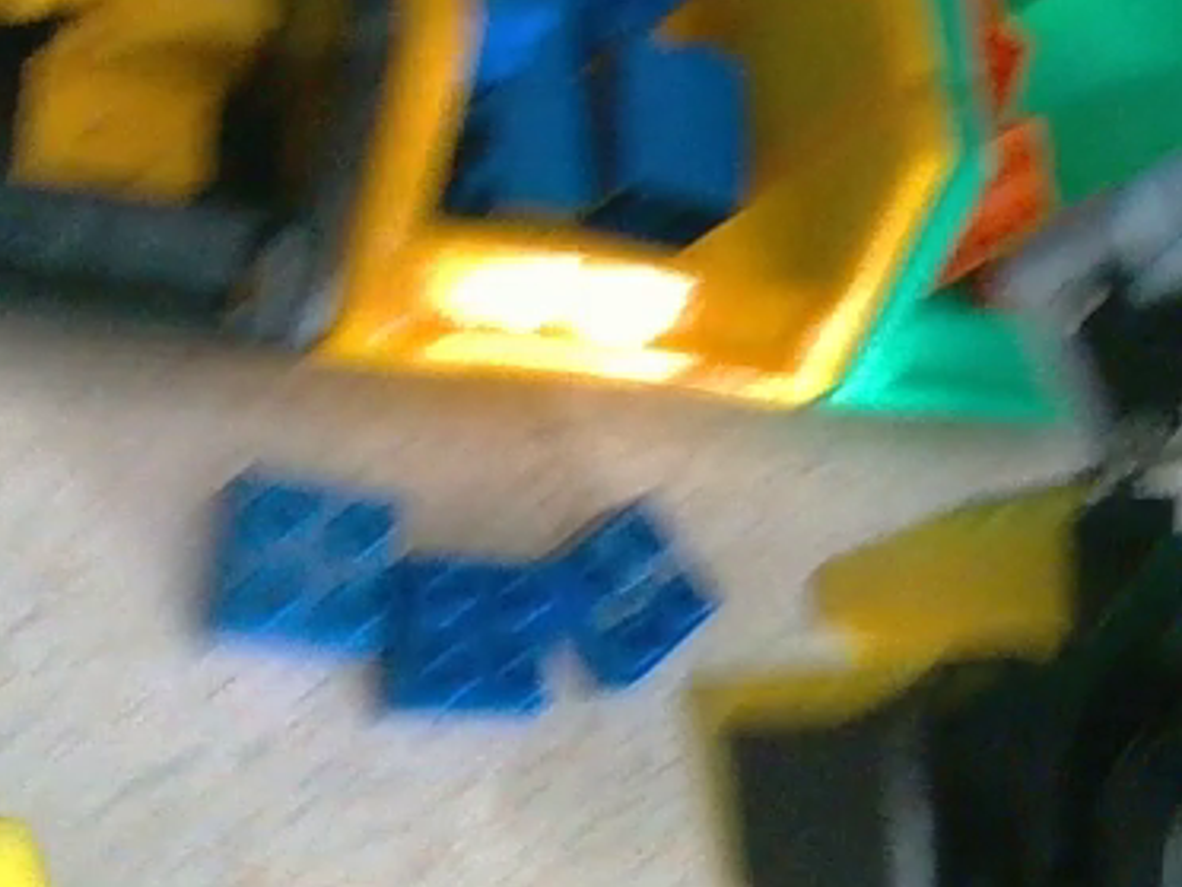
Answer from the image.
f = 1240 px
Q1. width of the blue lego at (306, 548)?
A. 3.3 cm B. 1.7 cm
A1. A. 3.3 cm

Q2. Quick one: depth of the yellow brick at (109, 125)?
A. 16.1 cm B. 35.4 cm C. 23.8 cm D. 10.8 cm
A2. C. 23.8 cm

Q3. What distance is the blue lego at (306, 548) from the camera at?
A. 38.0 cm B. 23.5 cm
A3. B. 23.5 cm

